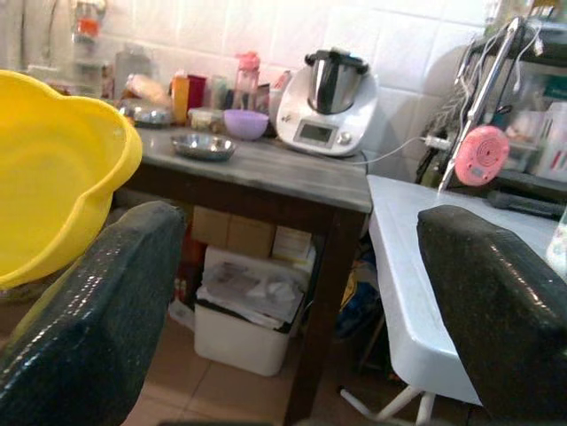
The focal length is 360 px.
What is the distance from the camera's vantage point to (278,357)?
1.082 metres

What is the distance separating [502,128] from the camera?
1.068m

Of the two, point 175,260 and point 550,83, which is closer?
point 175,260

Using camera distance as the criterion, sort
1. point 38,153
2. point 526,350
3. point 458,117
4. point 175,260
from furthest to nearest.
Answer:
point 458,117
point 38,153
point 175,260
point 526,350

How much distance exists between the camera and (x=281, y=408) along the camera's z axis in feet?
3.343

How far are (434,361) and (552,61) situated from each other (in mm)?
996

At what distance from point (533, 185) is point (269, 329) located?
2.650ft

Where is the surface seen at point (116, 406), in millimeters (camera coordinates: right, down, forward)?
(-31, 37, 66)

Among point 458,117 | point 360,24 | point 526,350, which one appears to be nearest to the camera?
point 526,350

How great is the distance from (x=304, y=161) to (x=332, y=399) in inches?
27.81

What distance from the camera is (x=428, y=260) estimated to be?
3.88 inches

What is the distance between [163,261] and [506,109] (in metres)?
1.239

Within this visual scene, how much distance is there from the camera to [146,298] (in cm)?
7.4

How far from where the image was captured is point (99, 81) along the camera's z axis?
1271 mm

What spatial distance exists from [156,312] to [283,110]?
42.34 inches

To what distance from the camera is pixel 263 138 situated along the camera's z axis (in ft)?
3.890

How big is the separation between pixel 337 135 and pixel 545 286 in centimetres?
101.8

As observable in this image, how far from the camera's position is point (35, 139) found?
0.178m

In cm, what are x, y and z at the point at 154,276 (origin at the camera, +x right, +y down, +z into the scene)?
(-2.8, 1.5, 7.8)

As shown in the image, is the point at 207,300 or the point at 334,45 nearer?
the point at 207,300

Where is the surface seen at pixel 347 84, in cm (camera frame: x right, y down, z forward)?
(18.9, -36.4, 107.2)

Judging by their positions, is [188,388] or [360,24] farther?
[360,24]

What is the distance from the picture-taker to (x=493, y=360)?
0.069 metres
